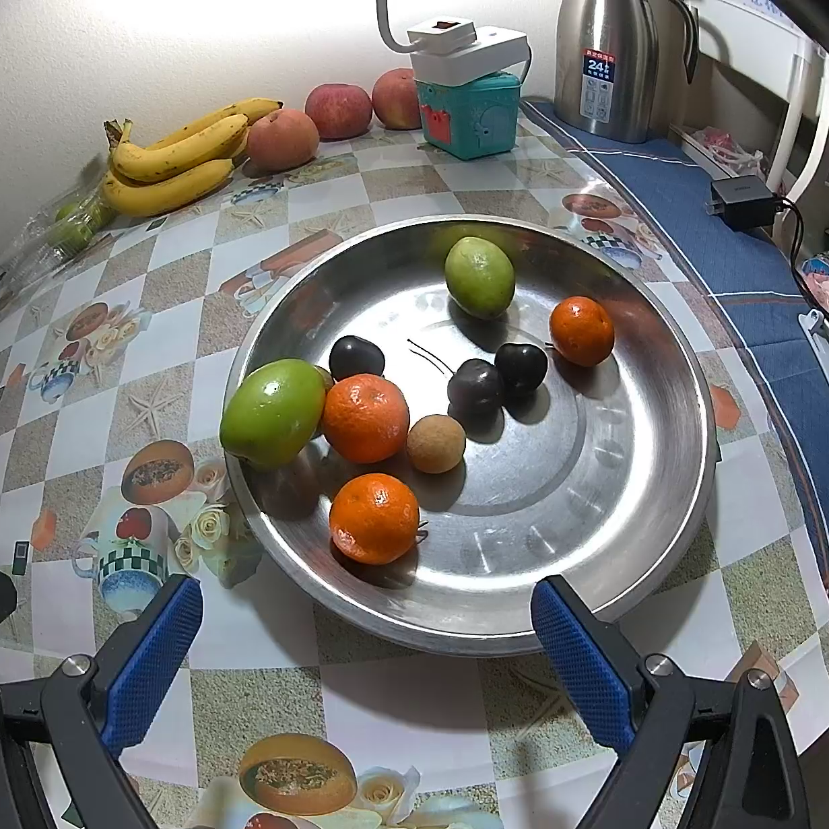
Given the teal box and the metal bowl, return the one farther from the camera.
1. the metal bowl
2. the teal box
2. the teal box
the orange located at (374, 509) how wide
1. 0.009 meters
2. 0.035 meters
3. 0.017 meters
2. 0.035 meters
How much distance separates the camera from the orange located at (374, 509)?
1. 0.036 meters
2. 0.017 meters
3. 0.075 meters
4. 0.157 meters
4. 0.157 meters
